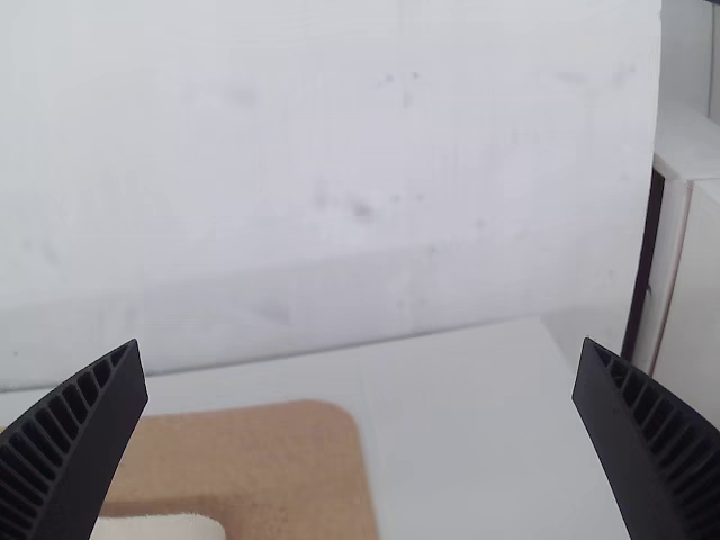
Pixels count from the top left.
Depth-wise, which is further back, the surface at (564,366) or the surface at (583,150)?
Of the surface at (564,366) and the surface at (583,150), the one with the larger depth is the surface at (583,150).
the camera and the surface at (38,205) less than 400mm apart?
nope
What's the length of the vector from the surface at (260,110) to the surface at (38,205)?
The segment joining the surface at (260,110) and the surface at (38,205) has a length of 312mm.
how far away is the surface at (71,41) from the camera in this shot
The z-distance from the camera to the surface at (71,41) is 580mm.
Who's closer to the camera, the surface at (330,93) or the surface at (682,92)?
Of the surface at (330,93) and the surface at (682,92), the camera is closer to the surface at (330,93).
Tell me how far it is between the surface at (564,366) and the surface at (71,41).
Straight-line distance, the surface at (564,366) to the surface at (71,41): 617mm.
